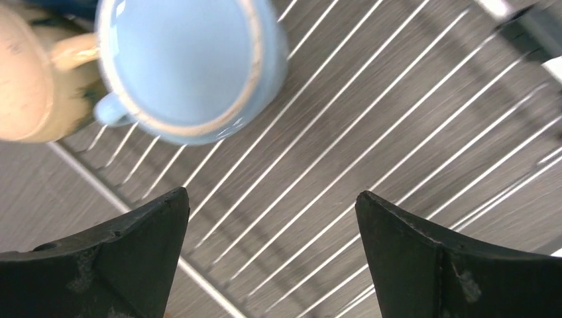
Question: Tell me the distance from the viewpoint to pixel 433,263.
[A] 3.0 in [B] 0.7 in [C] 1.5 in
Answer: A

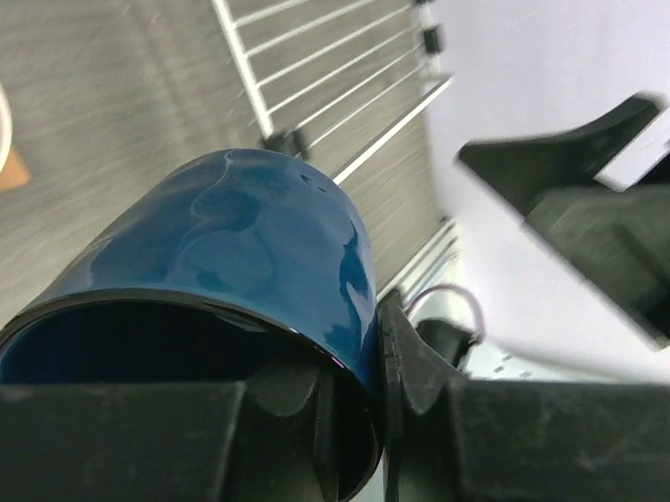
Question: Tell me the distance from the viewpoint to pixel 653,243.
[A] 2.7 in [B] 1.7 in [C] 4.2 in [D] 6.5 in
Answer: D

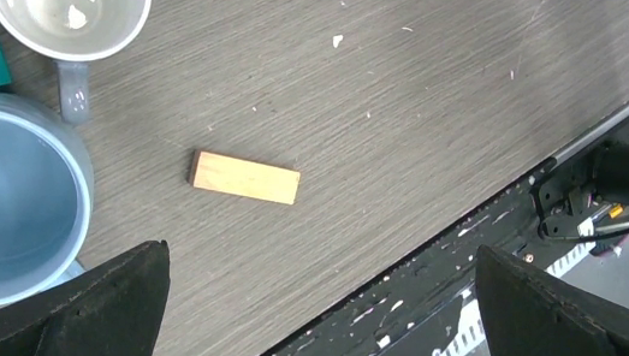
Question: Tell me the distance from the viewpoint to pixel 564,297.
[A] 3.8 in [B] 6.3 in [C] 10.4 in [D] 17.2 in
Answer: A

